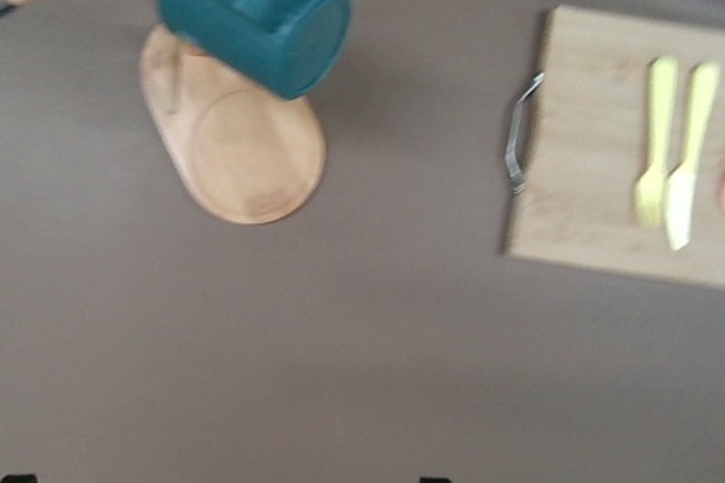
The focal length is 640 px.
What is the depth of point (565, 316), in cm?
64.2
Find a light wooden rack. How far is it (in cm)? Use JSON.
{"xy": [239, 151], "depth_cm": 61.6}
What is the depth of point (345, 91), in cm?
62.1
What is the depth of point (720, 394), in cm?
65.1
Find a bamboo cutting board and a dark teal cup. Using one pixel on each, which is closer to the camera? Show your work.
Bamboo cutting board: pixel (595, 134), depth ≈ 61.1 cm
Dark teal cup: pixel (245, 5), depth ≈ 36.0 cm
Depths: 36.0 < 61.1
Closer: dark teal cup
